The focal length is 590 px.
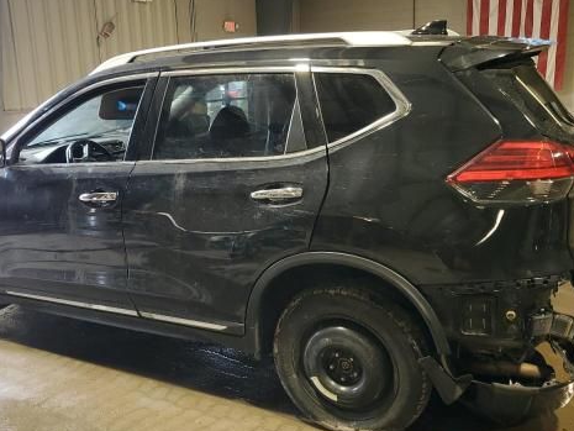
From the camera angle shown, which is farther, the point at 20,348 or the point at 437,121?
the point at 20,348

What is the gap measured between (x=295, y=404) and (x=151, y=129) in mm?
1590

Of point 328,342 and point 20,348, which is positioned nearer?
point 328,342

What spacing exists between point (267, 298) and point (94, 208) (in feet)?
3.59

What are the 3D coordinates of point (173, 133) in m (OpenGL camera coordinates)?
(-0.59, 0.42, -3.02)

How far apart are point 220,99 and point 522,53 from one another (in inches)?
55.4

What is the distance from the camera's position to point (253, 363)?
11.8 feet

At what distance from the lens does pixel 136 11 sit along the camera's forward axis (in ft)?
31.5

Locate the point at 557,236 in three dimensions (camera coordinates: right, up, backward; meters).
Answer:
(1.03, -0.08, -2.31)

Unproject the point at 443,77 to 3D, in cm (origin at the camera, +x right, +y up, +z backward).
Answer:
(63, 56, -242)

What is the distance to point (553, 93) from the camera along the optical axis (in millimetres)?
2907

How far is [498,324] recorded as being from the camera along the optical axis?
7.68ft

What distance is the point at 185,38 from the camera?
10.9 metres

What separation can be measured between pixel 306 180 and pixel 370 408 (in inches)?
42.9

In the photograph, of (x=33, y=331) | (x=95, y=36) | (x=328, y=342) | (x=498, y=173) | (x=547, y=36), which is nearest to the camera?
(x=498, y=173)

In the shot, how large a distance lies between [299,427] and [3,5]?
705 cm

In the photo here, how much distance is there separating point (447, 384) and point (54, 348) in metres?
2.64

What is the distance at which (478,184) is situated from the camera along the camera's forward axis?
2.30 meters

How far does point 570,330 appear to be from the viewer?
242 centimetres

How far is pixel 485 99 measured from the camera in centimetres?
237

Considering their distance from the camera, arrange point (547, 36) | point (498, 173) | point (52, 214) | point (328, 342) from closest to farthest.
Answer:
1. point (498, 173)
2. point (328, 342)
3. point (52, 214)
4. point (547, 36)

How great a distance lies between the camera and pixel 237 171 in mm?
2747

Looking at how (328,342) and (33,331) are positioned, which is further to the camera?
(33,331)
